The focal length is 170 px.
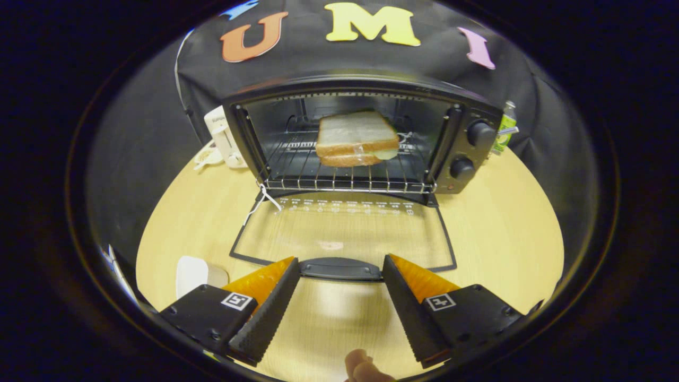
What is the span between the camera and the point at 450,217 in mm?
254

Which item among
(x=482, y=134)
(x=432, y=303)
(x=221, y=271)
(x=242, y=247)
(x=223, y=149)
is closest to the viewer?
(x=432, y=303)

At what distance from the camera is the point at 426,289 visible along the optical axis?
8.6cm

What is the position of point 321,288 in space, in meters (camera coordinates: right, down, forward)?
(-0.029, 0.135, 0.196)

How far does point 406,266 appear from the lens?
0.124m

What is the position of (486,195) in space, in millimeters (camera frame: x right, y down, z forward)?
(309, -7, 284)

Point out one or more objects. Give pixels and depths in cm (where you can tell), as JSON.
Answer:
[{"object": "green-labelled bottle", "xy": [505, 124]}, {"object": "wire rack", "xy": [345, 178]}, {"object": "round wooden table", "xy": [499, 233]}, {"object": "white appliance", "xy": [225, 139], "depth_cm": 28.0}, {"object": "black toaster oven", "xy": [467, 143], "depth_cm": 16.7}]

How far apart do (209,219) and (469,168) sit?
0.459 m

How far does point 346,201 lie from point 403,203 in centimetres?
9.7

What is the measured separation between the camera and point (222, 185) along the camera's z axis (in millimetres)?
334

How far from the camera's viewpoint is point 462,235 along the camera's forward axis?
22.8 centimetres

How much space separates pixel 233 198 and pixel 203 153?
29.7cm

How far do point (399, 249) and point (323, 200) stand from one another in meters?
0.151

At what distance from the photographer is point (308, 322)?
0.532 ft

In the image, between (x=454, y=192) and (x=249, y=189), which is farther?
(x=249, y=189)

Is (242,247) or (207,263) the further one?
(242,247)

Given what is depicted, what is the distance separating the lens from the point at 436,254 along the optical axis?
0.702ft

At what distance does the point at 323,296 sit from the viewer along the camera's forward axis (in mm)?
189
